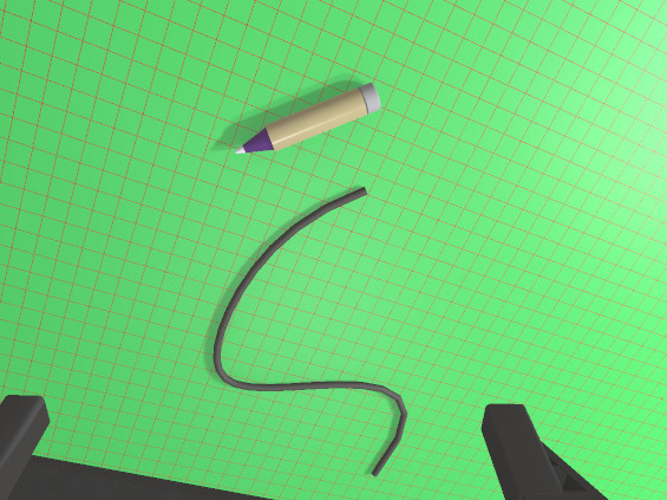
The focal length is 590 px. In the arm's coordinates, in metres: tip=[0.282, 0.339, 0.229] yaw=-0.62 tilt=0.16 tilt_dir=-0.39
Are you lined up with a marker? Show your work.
Marker: at (314, 119)
Going straight down, the gripper lands at: (232, 135)
Offset right in the image ≈ 0.053 m
Offset up in the image ≈ 0.013 m
Image right, in the arm's axes = (cos(yaw), sin(yaw)) = (cos(-0.62), sin(-0.62)) = (0.814, -0.581)
Image up, in the arm's axes = (-sin(yaw), cos(yaw)) = (0.581, 0.814)
Move = offset right · image right + offset up · image up = 0.053 · (0.814, -0.581) + 0.013 · (0.581, 0.814) = (0.051, -0.020) m
Target = tip + move = (0.282, 0.339) + (0.051, -0.020) = (0.333, 0.319) m
Distance to move = √(0.051² + (-0.020)²) = 0.055 m
Lined up (within 0.02 m)? 0.055 ≥ 0.02, so no
